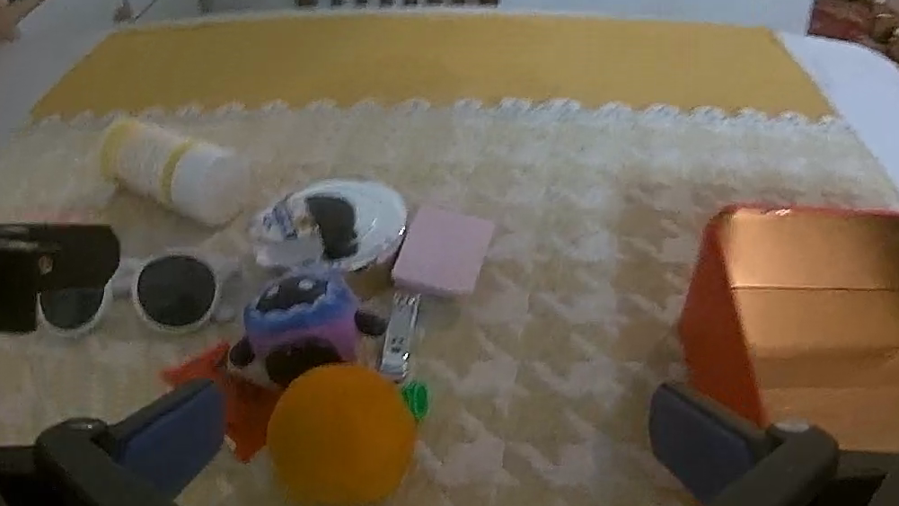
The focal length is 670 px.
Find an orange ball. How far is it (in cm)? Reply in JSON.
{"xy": [342, 425], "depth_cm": 22.3}
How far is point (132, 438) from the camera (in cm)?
9.4
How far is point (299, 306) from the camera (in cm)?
26.2
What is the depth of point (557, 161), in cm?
40.9
